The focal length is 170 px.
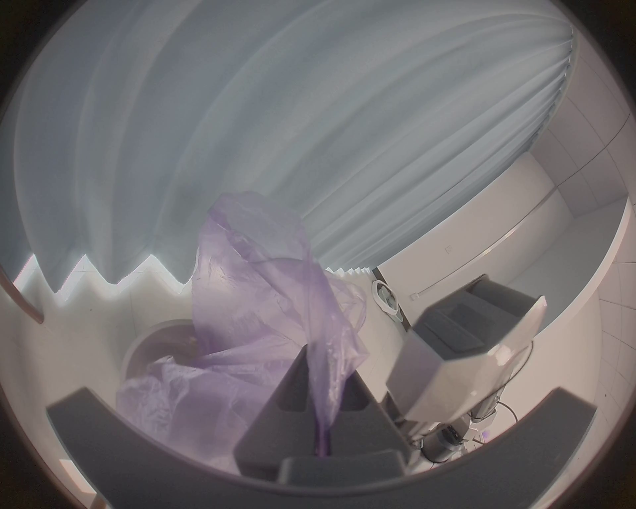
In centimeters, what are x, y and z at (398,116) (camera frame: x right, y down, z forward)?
(18.9, -32.3, 30.8)

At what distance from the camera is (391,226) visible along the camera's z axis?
947 millimetres

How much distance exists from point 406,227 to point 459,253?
1.04m

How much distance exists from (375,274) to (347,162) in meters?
1.88

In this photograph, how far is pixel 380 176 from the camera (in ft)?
1.57

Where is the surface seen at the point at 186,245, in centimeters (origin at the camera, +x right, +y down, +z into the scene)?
(-32.6, -2.4, 36.3)

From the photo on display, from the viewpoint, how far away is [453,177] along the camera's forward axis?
69.1 cm

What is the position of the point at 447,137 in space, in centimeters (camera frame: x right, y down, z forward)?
(42.0, -38.0, 40.0)

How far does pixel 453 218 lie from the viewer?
4.947 ft

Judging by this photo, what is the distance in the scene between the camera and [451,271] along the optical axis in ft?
5.24

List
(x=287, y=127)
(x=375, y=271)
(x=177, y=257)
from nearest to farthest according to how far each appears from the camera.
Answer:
(x=287, y=127)
(x=177, y=257)
(x=375, y=271)

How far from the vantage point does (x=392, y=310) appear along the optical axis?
5.467 feet

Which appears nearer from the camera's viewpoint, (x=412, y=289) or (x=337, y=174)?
(x=337, y=174)

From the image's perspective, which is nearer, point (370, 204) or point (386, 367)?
point (370, 204)

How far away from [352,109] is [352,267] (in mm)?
1264

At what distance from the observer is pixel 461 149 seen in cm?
48.4

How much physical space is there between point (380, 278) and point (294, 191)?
1889mm

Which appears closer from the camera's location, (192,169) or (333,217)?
(192,169)

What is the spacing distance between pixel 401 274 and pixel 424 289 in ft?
1.04

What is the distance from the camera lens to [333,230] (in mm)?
657

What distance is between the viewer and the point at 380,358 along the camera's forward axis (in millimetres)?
1130

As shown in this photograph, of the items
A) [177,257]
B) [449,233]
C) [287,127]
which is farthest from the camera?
[449,233]

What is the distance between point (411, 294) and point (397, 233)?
3.808 feet
